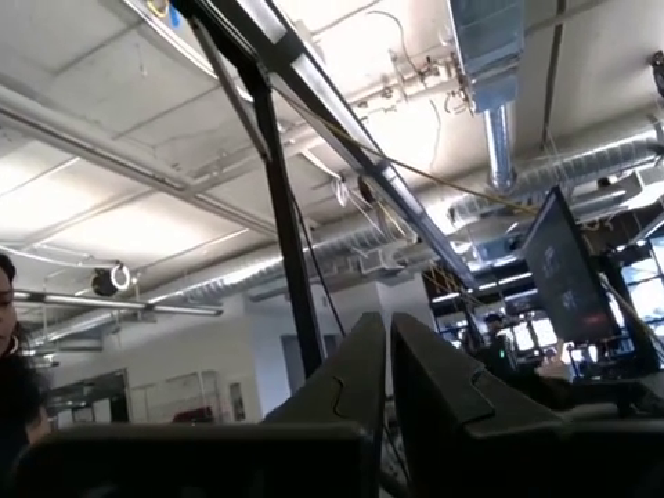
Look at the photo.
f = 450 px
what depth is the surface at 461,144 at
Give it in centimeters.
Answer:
392.6 cm
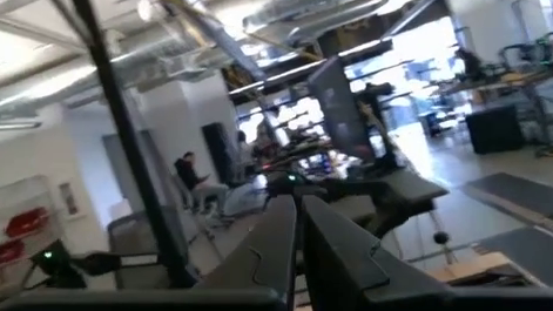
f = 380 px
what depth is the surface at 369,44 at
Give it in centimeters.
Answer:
544.1 cm
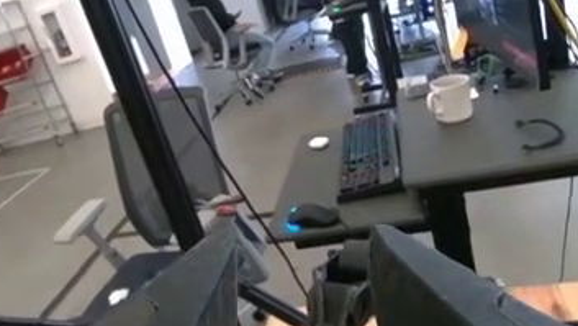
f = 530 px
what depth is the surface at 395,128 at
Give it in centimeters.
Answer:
147.0 cm
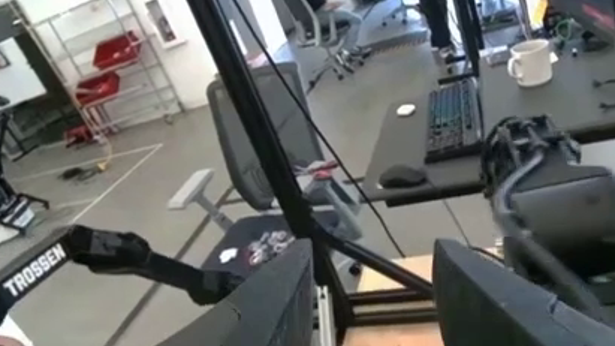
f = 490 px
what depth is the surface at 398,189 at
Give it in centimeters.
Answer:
118.1 cm
